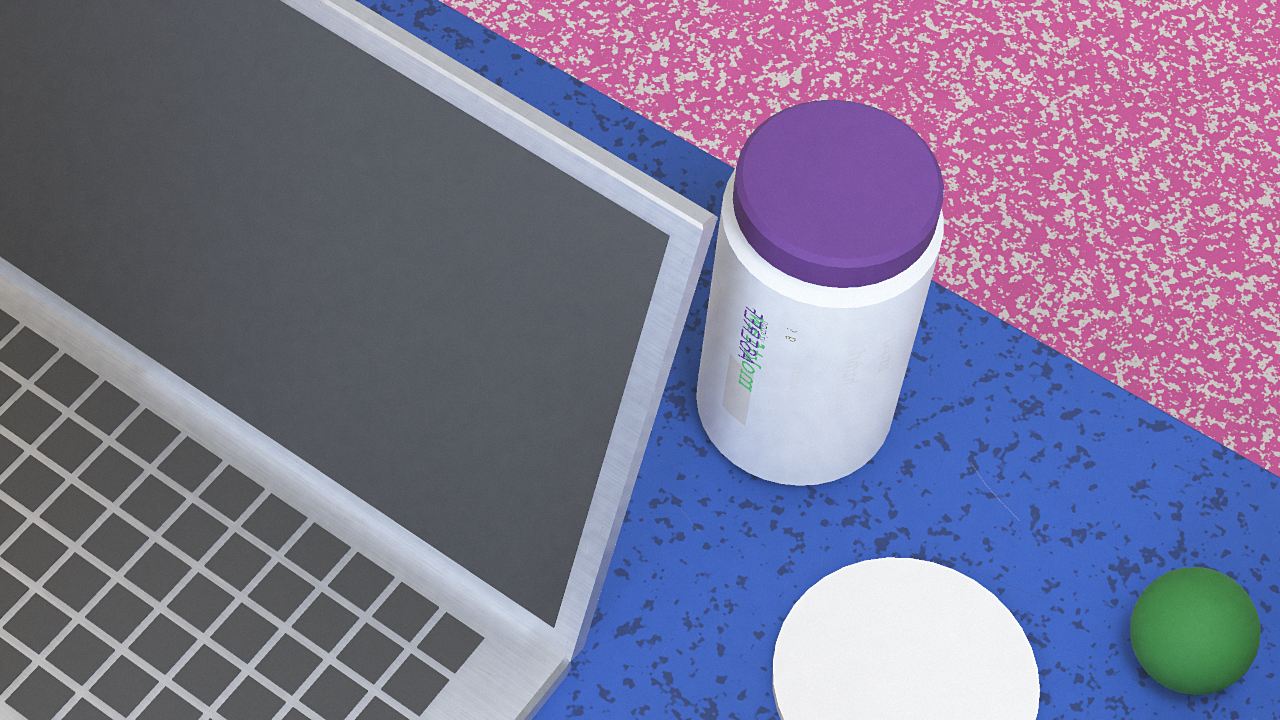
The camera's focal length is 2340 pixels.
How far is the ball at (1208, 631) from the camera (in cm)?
75.6
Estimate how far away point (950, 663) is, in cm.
79.4
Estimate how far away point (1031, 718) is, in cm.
78.4
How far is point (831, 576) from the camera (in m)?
0.809
